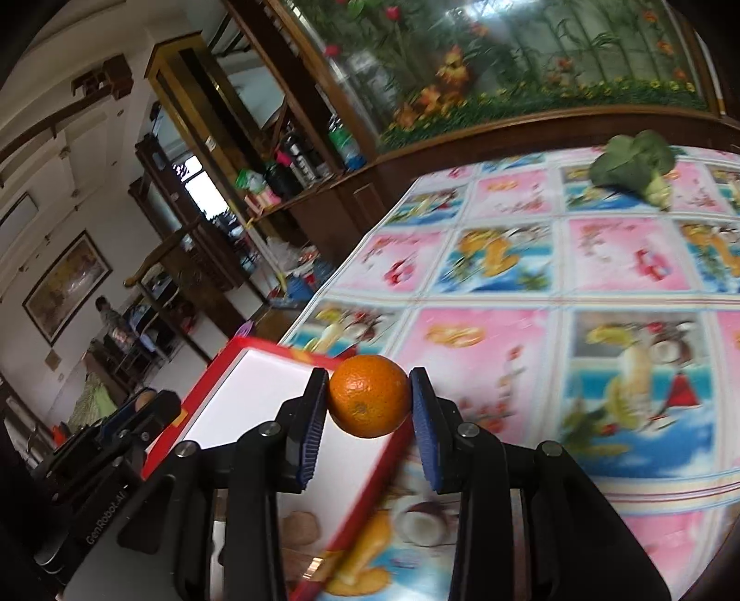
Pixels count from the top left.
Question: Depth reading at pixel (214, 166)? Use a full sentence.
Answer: The camera sees pixel (214, 166) at a depth of 5.8 ft.

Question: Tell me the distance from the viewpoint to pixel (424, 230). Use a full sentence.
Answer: Pixel (424, 230) has a depth from the camera of 1.3 ft.

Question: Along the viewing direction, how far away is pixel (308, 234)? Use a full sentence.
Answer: Looking through the camera, pixel (308, 234) is about 5.7 ft away.

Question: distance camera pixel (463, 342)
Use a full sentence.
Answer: Relative to the camera, pixel (463, 342) sits at a depth of 0.7 ft.

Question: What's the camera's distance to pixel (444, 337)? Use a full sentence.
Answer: From the viewpoint of this photo, pixel (444, 337) is 0.8 ft away.

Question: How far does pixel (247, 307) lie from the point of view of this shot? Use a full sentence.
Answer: Relative to the camera, pixel (247, 307) sits at a depth of 9.4 ft.

